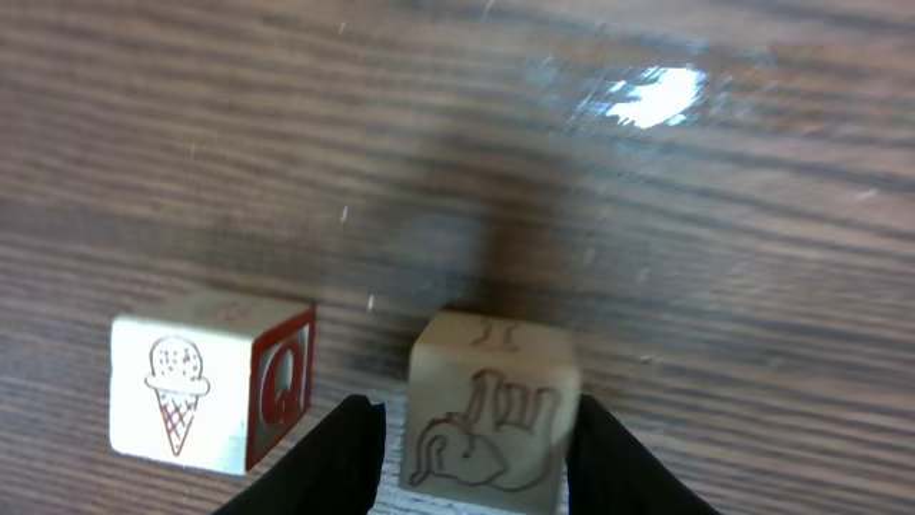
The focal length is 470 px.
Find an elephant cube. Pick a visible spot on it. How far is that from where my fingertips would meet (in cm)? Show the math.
Where the fingertips would meet: pixel (454, 423), depth ≈ 9.5 cm
Elephant cube: pixel (493, 369), depth ≈ 8.3 cm
Ahead = object depth − fingertip depth = 8.3 − 9.5 = -1.2 cm
Right of the fingertips ≈ 0.7 cm
Down from the fingertips ≈ -1.4 cm
Total distance = √(ahead² + right² + down²) = √((-1.2)² + 0.7² + (-1.4)²) = 2.0 cm
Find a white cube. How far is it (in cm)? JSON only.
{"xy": [215, 348], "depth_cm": 9.0}
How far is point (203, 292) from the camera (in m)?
0.116
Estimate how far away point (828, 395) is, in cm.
10.4
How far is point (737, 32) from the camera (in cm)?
9.8
